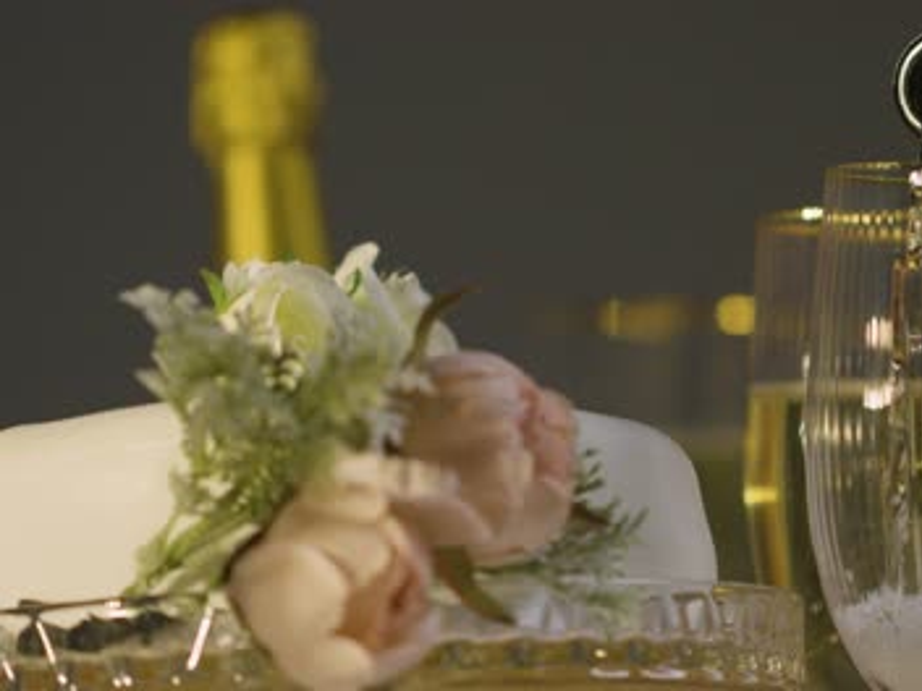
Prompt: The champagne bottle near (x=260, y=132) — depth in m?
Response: 1.87

